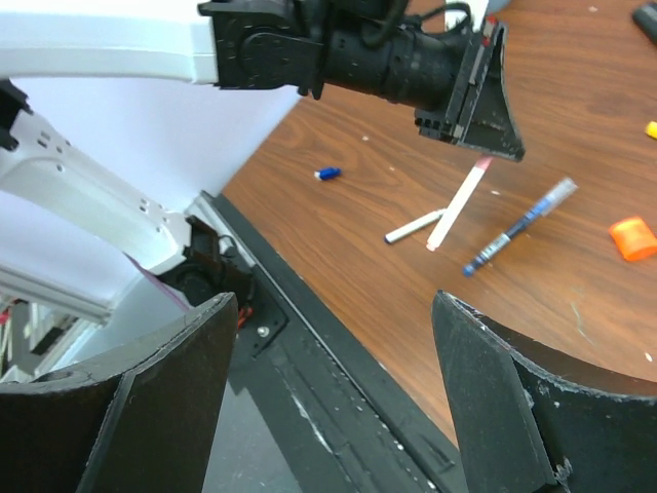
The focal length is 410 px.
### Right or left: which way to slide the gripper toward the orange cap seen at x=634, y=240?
right

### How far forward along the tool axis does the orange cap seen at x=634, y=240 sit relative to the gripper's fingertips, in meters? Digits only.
0.144

